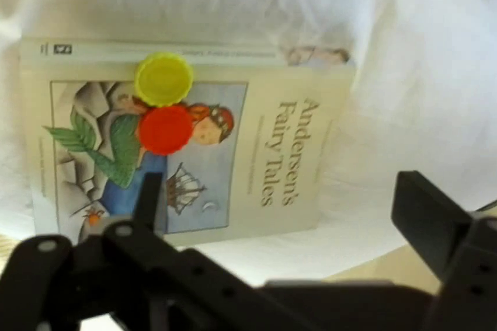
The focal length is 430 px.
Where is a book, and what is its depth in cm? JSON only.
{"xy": [263, 104], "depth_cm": 26.7}
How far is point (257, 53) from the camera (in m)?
0.26
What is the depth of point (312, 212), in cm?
32.2
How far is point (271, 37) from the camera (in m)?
0.26
